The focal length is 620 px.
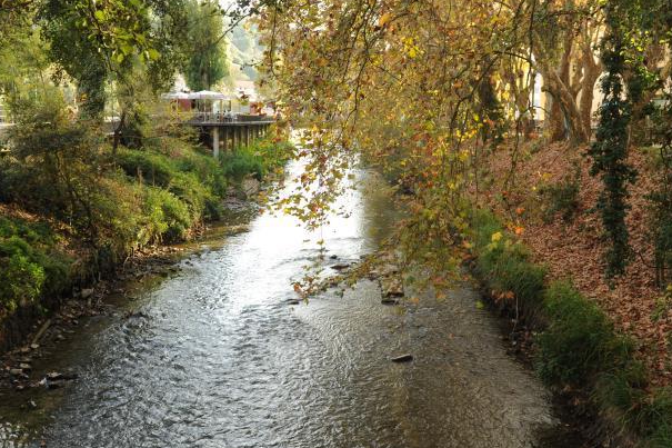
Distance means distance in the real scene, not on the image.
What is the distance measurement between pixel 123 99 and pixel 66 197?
6584mm

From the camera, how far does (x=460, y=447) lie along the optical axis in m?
7.73

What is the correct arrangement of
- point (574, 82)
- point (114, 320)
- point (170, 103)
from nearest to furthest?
point (114, 320) < point (574, 82) < point (170, 103)

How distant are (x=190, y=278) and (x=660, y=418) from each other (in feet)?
34.3

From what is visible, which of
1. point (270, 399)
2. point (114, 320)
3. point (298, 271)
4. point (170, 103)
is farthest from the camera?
point (170, 103)

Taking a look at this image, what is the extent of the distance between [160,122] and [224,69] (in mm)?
26400

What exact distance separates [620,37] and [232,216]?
17813mm

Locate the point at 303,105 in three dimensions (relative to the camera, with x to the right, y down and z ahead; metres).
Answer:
(-0.39, -1.42, 7.36)

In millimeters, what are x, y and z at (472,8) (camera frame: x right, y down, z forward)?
(2009, -3177, 9060)

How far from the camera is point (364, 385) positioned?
9.41 m

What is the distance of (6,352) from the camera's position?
32.5ft

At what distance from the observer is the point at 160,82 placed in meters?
16.9

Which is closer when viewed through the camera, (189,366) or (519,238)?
(189,366)

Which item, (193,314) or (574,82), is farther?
(574,82)

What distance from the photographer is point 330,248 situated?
18057mm

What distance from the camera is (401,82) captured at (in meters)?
9.05

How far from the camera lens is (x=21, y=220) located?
1357 centimetres

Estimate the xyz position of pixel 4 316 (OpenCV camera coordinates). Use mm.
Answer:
(-5486, 1521, 10250)

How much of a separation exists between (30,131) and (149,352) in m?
6.02

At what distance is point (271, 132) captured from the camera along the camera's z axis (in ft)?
26.1

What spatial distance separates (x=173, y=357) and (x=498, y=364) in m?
5.24

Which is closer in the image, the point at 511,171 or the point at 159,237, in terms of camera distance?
the point at 511,171

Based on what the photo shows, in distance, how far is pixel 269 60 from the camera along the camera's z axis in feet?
21.5
